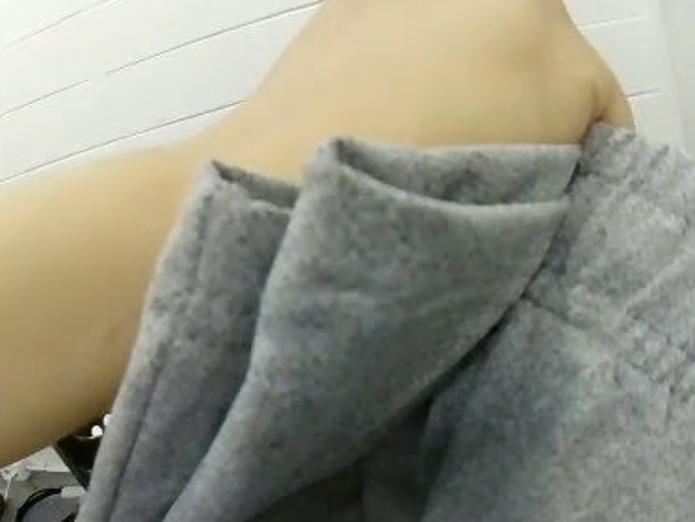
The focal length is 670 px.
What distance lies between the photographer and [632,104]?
158.5 cm

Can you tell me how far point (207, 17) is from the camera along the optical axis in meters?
1.620

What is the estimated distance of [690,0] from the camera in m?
1.433

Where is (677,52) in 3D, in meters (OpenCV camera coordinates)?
(0.823, -0.530, 1.488)

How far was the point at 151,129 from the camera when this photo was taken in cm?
172.3

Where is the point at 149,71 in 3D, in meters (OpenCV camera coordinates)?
(-0.512, -0.508, 1.674)

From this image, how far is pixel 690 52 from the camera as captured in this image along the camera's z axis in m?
1.479

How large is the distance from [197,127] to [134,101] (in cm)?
19.2

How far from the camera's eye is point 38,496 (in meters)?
2.139

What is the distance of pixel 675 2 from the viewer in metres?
1.441

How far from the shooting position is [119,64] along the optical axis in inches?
65.90

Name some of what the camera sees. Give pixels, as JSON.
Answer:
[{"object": "grey fabric", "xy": [485, 431]}]
